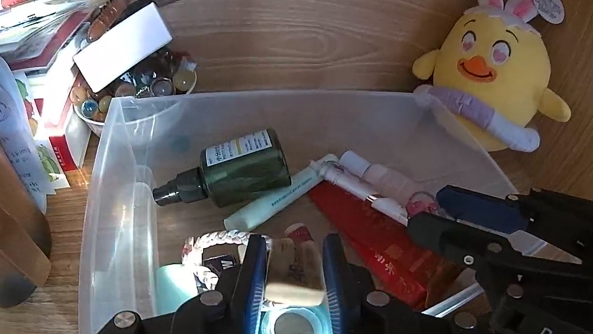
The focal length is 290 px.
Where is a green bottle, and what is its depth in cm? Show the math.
Location: (247, 166)
Endpoints: (209, 147), (228, 205)
Apparent size = √((228 − 209)² + (205 − 147)²) = 61 px
Physical size ≈ 3.9 cm
Depth = focal length × physical size ÷ apparent size = 290 × 3.9 ÷ 61 = 18.5 cm
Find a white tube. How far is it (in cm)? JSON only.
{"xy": [258, 211], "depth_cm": 18.6}
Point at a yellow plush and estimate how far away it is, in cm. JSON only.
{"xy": [490, 69], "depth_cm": 24.5}
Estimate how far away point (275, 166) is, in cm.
17.8
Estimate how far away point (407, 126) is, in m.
0.252
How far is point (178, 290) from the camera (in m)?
0.142
